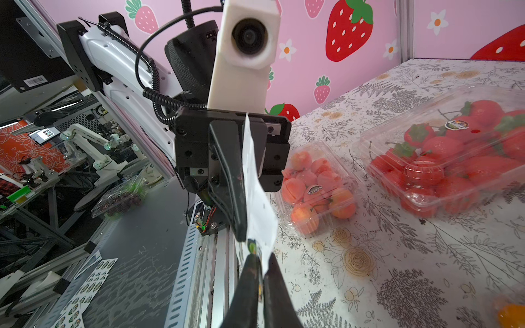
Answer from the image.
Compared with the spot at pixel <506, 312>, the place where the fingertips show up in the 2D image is higher.
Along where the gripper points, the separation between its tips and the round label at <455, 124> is 18.1 centimetres.
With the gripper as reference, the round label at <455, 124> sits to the right.
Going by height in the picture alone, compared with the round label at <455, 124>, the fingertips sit lower.
